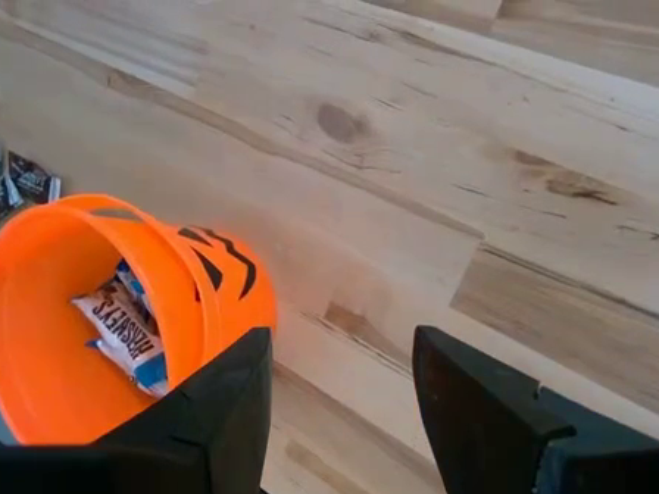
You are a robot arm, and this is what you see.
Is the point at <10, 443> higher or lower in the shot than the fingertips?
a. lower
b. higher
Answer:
a
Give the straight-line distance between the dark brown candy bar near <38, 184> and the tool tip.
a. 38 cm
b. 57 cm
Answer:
a
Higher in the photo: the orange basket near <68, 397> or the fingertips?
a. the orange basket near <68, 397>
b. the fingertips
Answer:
b
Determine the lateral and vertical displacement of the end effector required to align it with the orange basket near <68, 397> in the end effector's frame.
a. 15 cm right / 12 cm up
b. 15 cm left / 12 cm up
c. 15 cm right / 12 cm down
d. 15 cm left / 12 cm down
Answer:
d
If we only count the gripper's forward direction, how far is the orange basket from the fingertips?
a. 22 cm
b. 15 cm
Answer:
b
